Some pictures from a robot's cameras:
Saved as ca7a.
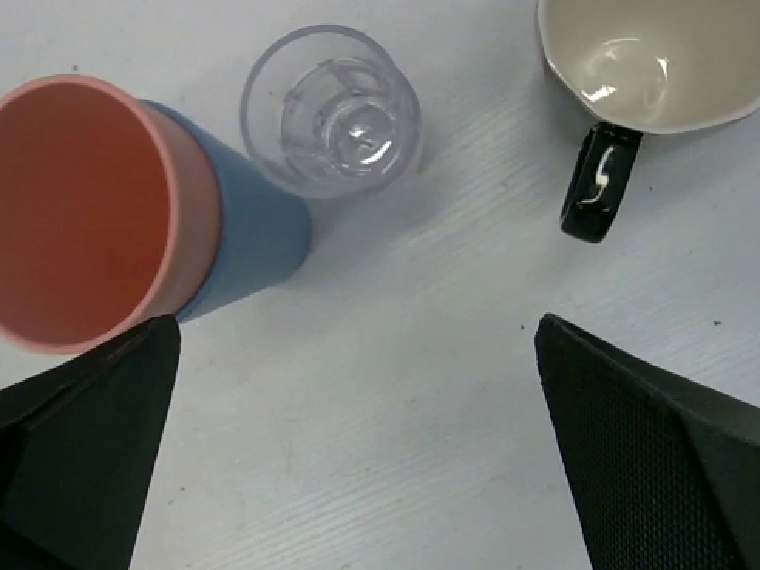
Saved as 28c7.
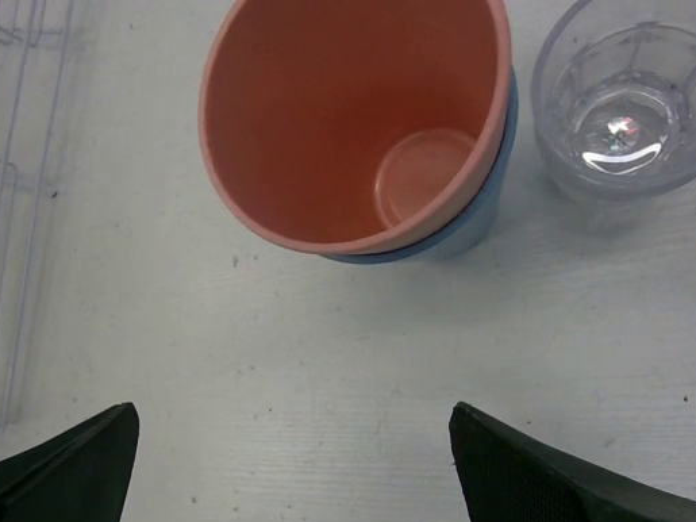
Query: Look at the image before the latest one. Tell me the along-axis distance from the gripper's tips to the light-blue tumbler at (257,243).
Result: The light-blue tumbler at (257,243) is 2.8in ahead.
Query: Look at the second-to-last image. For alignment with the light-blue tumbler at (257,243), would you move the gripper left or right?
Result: Left, that's it.
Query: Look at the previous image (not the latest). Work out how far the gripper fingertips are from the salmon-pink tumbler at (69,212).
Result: Distance is 5.7in.
